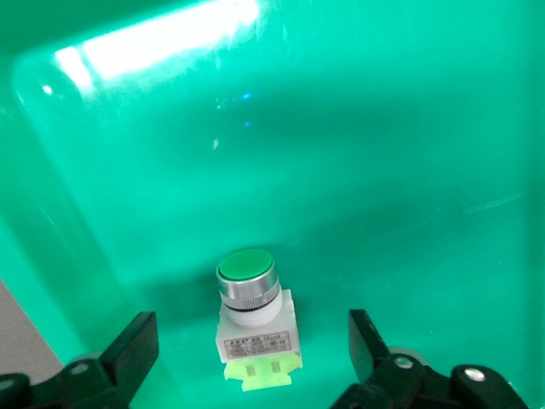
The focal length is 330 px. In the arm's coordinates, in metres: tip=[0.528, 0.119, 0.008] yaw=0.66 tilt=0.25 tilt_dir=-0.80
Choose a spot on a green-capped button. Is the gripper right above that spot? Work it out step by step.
Green-capped button: at (253, 317)
Spot straight below the gripper: (254, 332)
Gap right in the image: about 0.001 m
Gap up in the image: about 0.023 m
Image right, in the arm's axes = (cos(yaw), sin(yaw)) = (cos(0.66), sin(0.66)) = (0.790, 0.613)
Image up, in the arm's axes = (-sin(yaw), cos(yaw)) = (-0.613, 0.790)
Move = gap right * image right + gap up * image up = 0.001 * (0.790, 0.613) + 0.023 * (-0.613, 0.790) = (-0.013, 0.019) m
Goal = tip + move = (0.528, 0.119) + (-0.013, 0.019) = (0.515, 0.138) m
Distance to move = sqrt((-0.013)^2 + 0.019^2) = 0.023 m
Lined up (within 0.02 m)? 0.023 >= 0.02, so no
